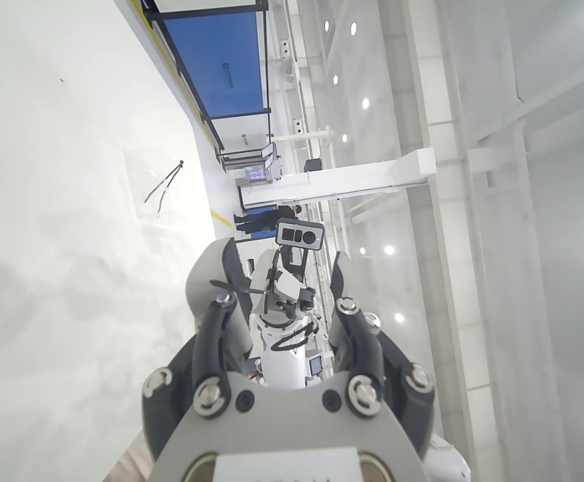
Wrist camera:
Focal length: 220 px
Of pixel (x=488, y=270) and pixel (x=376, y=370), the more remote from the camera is pixel (x=488, y=270).
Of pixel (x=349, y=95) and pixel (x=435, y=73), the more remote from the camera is pixel (x=349, y=95).
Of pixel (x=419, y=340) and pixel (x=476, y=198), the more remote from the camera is pixel (x=419, y=340).
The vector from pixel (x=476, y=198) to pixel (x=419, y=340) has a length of 253 centimetres.
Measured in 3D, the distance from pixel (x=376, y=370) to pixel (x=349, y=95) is 559 centimetres.
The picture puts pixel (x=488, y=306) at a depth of 287 centimetres.
